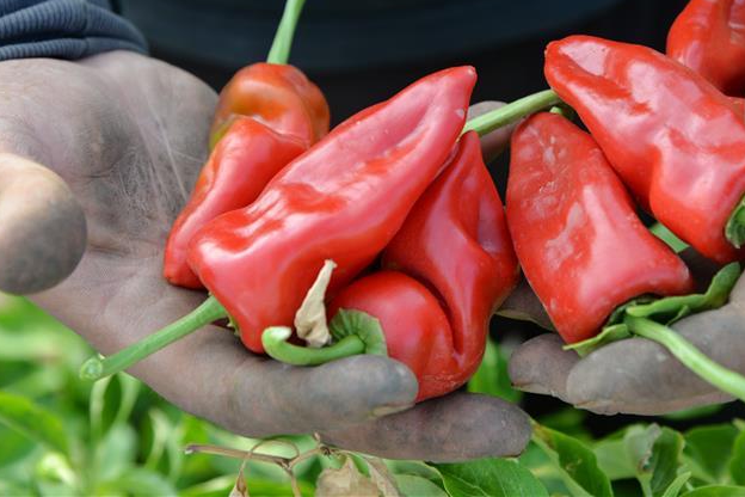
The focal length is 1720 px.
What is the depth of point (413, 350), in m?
0.473
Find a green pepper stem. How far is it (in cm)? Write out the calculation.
Location: (153, 341)
Edges: (81, 378), (222, 306)
Size in pixels = sqrt((222 - 81)^2 + (378 - 306)^2) = 158 px
Physical size ≈ 4.2 cm
Distance = focal length * physical size / size in pixels = 1720 * 4.2 / 158 = 45.7 cm
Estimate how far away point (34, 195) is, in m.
0.424
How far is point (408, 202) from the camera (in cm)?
50.0
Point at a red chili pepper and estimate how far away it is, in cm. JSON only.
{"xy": [681, 146], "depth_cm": 48.9}
